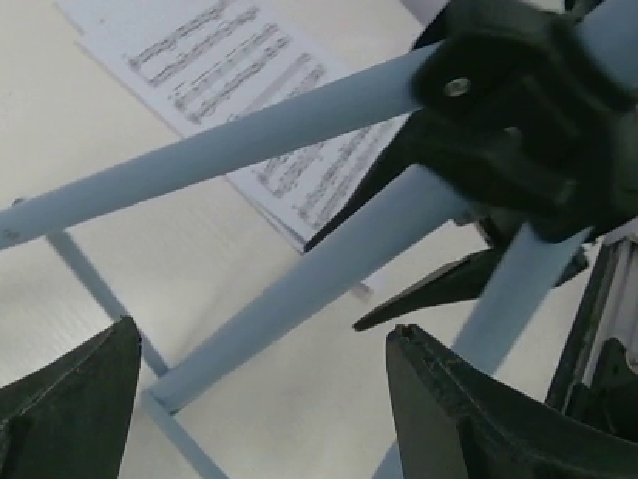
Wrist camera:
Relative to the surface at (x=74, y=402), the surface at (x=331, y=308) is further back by 35.6 cm.
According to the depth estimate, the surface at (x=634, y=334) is 69.5 cm from the camera.
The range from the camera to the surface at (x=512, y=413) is 8.9 cm.
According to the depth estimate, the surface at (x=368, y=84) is 14.8 cm from the camera.
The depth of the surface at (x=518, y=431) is 8.1 cm.
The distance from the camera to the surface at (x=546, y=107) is 13.4 cm.
